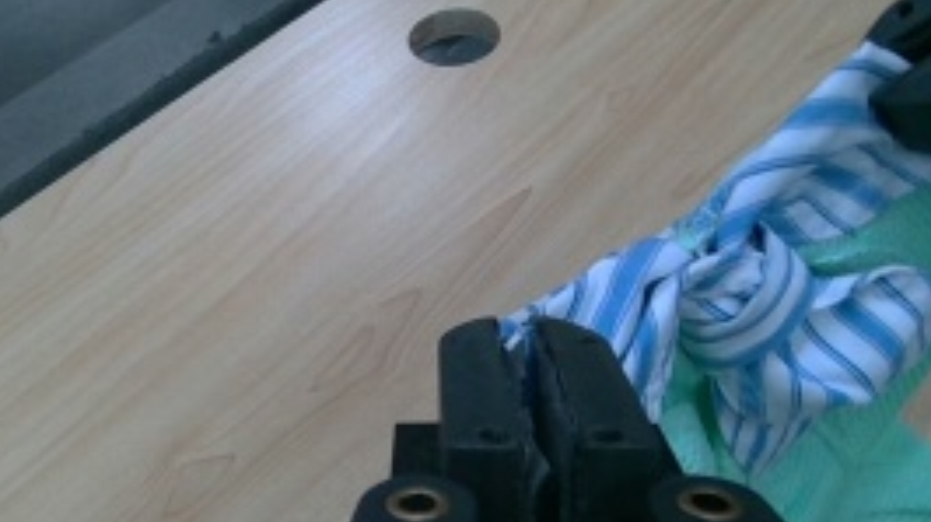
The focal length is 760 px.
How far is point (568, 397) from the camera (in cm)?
8.4
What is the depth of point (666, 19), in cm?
39.5
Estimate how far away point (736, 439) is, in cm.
14.8
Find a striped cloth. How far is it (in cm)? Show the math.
Location: (799, 338)
Endpoints: (718, 188), (875, 394)
Apparent size = sqrt((875 - 718)**2 + (394 - 188)**2) = 259 px
Physical size ~ 4.5 cm
Depth = focal length * physical size / apparent size = 760 * 4.5 / 259 = 13.2 cm
